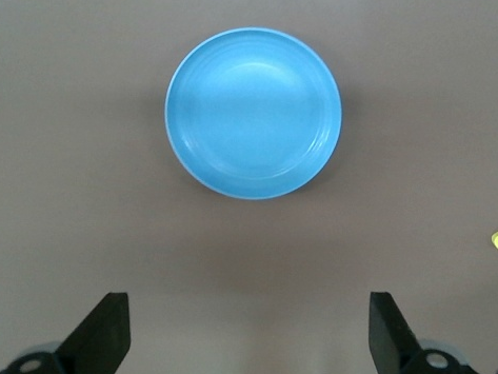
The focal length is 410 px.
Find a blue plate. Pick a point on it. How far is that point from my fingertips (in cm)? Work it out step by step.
Where the fingertips would meet: pixel (250, 301), depth ≈ 16.4 cm
Blue plate: pixel (253, 102), depth ≈ 47.2 cm
Forward = object depth − fingertip depth = 47.2 − 16.4 = 30.8 cm
Right of the fingertips ≈ -1.6 cm
Down from the fingertips ≈ -11.3 cm
Straight-line distance = √(forward² + right² + down²) = √(30.8² + (-1.6)² + (-11.3)²) = 32.8 cm
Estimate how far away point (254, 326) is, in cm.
57.2
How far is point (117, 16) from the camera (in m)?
0.445
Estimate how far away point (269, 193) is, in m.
0.488
